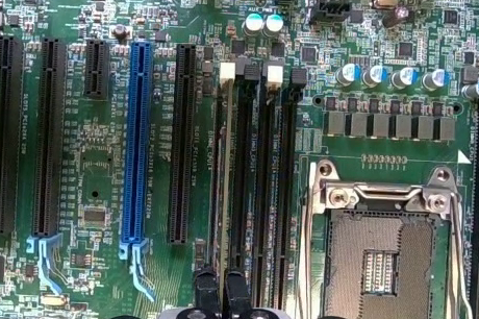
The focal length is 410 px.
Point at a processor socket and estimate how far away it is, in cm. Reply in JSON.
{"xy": [379, 259], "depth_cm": 19.1}
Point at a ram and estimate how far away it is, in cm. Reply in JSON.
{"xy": [220, 216], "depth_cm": 19.0}
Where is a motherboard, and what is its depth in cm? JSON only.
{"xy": [94, 185], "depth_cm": 19.3}
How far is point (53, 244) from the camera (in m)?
0.188
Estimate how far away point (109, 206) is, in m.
0.193
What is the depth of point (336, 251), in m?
0.191
